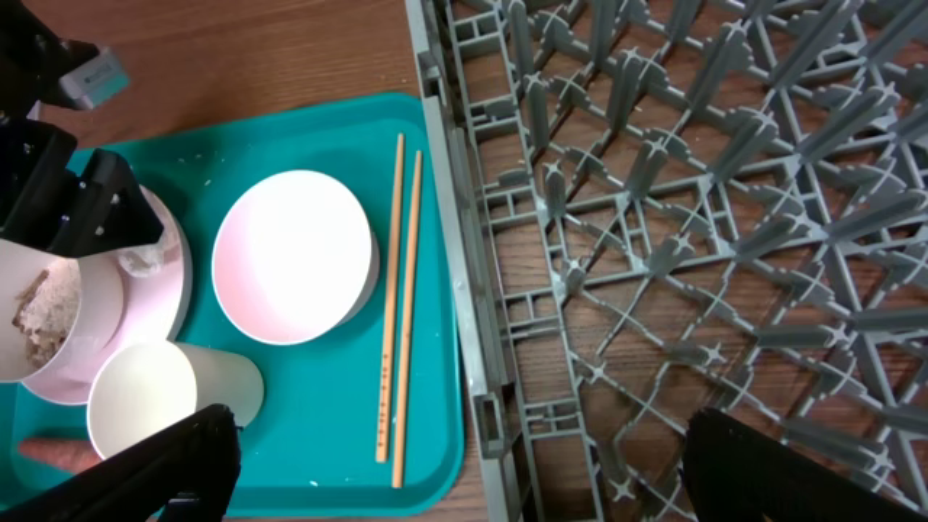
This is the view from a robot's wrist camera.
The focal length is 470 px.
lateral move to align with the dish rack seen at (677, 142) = 136 mm to the right
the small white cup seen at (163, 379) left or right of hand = left
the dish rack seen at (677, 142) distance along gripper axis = 227 mm
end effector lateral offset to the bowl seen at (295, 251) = 127 mm to the left
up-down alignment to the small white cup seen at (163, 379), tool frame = 114 mm down
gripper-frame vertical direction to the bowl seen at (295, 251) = down
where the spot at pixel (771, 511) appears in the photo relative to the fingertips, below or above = below
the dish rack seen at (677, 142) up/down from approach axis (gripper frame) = 15 mm up
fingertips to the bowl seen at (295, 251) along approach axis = 256 mm
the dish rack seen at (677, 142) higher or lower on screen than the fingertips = higher
